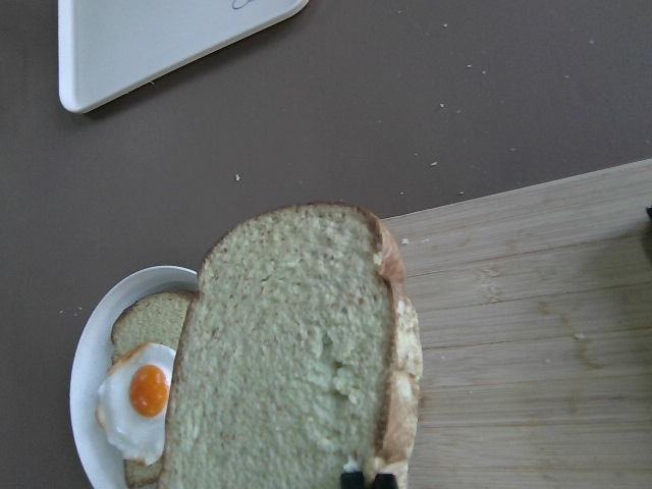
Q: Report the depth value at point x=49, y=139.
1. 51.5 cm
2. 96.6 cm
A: 1.
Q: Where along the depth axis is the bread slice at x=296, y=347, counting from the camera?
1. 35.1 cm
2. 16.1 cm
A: 2.
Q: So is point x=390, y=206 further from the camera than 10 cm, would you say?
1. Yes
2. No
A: 1.
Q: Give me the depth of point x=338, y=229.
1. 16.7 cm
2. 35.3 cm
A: 1.
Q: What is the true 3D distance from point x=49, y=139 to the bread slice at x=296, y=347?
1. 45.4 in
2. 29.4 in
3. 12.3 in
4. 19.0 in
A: 4.
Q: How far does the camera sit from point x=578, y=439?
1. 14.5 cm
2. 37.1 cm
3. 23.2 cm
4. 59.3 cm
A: 3.
